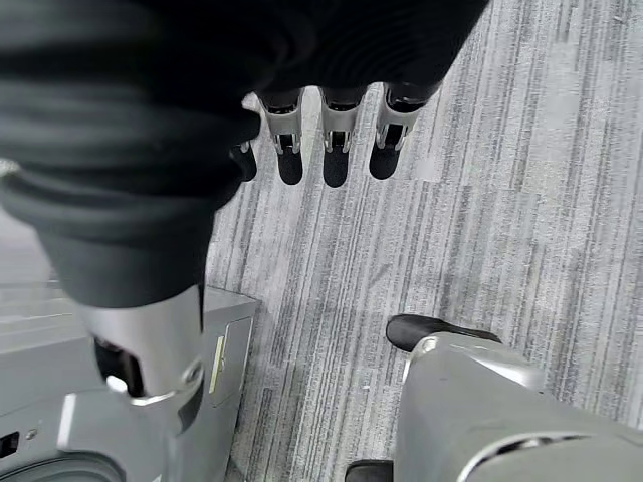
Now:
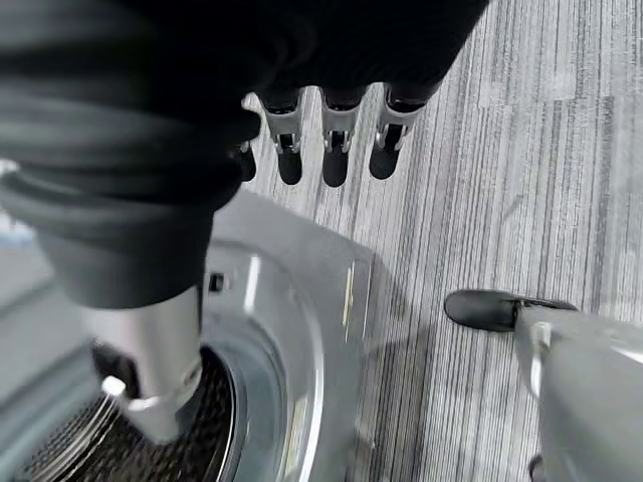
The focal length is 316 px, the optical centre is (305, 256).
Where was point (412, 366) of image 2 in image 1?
[284, 411]
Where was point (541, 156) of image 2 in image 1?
[406, 231]
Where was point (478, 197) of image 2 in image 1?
[353, 260]
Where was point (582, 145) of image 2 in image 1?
[439, 227]
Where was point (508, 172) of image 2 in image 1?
[380, 241]
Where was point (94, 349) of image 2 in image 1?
on the gripper
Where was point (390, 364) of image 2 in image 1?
[266, 407]
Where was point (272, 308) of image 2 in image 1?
[97, 439]
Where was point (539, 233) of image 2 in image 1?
[396, 301]
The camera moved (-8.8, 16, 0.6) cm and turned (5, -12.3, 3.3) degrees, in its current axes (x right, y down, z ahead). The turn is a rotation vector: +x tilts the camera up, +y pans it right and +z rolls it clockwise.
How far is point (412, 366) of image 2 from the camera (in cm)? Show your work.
Match in image 1: (284, 411)
Lens distortion: small
With the camera's turn undone = (284, 411) rotated by (-5, 12.3, -3.3) degrees = (363, 448)
Disparity in y = 448 - 366 = 82 px
Pixels from centre = 448 - 256 = 192 px
Depth = (focal length · move down - pixels from centre · move ahead) / disparity = (316 · 16 - 192 · 0.6) / 82 = (5056 - 115.2) / 82 = 4940.8 / 82 = 60.3 cm
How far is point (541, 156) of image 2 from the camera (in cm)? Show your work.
Match in image 1: (406, 231)
Lens distortion: small
With the camera's turn undone = (406, 231) rotated by (-5, 12.3, -3.3) degrees = (486, 249)
Disparity in y = 249 - 156 = 93 px
Pixels from centre = 249 - 256 = -7 px
Depth = (focal length · move down - pixels from centre · move ahead) / disparity = (316 · 16 - (-7) · 0.6) / 93 = (5056 - (-4.2)) / 93 = 5060.2 / 93 = 54.4 cm
